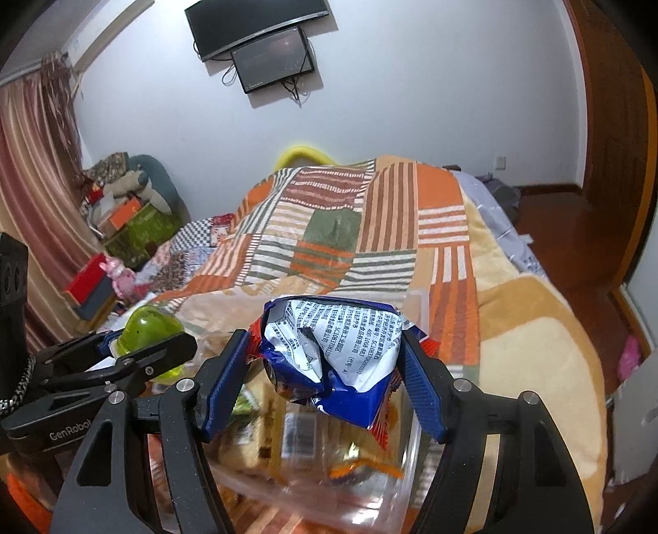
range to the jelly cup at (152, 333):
12.9 cm
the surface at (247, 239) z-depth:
51.5 cm
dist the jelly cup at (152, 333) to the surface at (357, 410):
12.8 cm
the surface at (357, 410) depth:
8.7 cm
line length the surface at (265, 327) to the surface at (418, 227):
43.0 cm
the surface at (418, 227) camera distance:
46.7 cm
